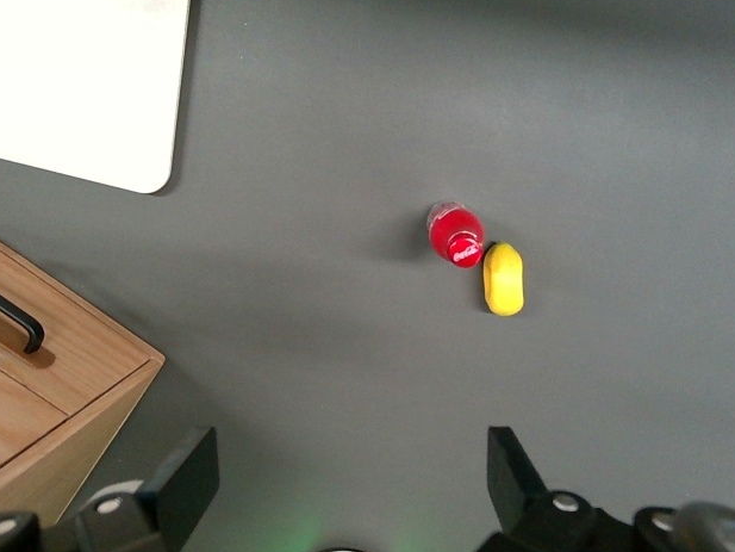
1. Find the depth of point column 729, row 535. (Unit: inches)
Looks like 5.3 in.
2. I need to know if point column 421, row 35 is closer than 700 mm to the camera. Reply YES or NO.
YES.
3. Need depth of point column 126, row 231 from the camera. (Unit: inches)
22.6 in from the camera.
